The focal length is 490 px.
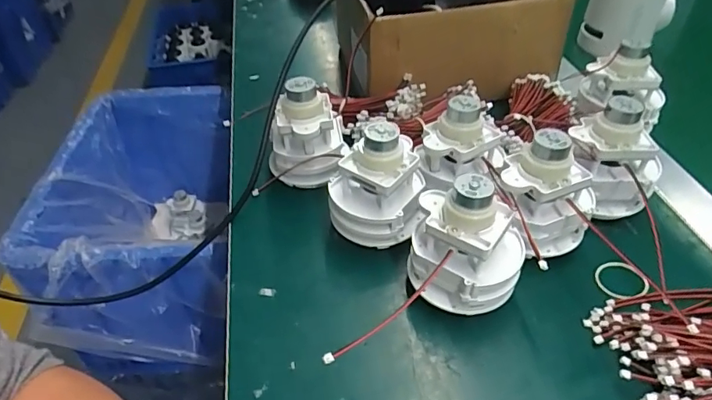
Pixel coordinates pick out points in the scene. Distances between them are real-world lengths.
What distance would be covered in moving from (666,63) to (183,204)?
1101 mm

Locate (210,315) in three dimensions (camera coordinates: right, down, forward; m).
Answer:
(-0.203, 0.160, 0.680)

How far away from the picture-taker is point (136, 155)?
95.5 cm

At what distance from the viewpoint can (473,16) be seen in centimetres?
41.8

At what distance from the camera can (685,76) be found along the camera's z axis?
1120 mm

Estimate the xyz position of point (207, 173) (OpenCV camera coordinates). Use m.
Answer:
(-0.302, -0.053, 0.992)

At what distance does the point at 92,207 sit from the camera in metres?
0.780

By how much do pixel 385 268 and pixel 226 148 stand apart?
66.1cm

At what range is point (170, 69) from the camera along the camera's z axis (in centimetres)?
153.3

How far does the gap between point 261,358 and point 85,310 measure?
0.462 metres

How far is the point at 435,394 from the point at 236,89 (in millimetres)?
429

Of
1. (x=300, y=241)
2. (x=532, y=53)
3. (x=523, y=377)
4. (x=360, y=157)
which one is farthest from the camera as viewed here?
(x=532, y=53)

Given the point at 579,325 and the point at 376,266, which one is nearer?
the point at 579,325

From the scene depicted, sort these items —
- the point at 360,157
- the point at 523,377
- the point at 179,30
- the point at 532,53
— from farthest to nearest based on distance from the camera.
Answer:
the point at 179,30
the point at 532,53
the point at 360,157
the point at 523,377

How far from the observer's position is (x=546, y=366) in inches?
11.84

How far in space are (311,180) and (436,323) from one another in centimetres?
15.9

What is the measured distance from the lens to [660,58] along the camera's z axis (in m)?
1.109

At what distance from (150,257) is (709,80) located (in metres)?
1.209

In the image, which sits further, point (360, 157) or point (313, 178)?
point (313, 178)

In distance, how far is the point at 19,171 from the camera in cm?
169.4

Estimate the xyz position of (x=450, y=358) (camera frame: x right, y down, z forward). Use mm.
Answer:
(58, 98, 305)

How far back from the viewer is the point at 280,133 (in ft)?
1.284

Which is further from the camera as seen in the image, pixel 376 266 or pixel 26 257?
pixel 26 257
